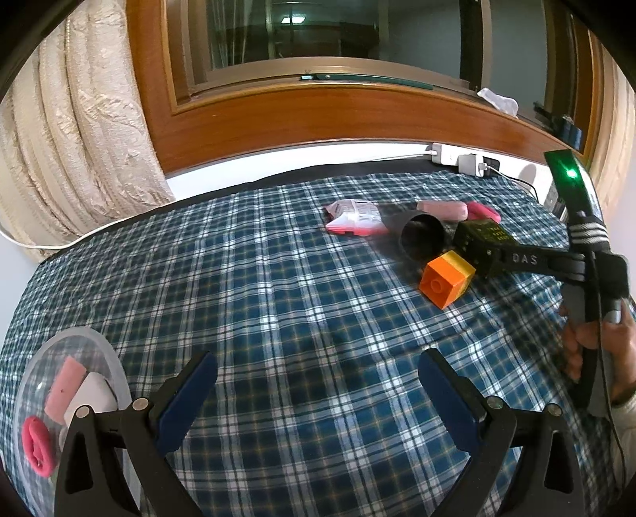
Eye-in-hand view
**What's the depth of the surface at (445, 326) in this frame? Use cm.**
18.2

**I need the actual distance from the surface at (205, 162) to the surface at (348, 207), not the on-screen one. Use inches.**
10.6

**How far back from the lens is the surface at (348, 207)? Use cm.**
26.0

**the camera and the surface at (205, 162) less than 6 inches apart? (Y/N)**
N.

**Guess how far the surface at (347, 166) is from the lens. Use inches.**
15.9

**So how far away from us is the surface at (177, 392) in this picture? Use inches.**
2.7

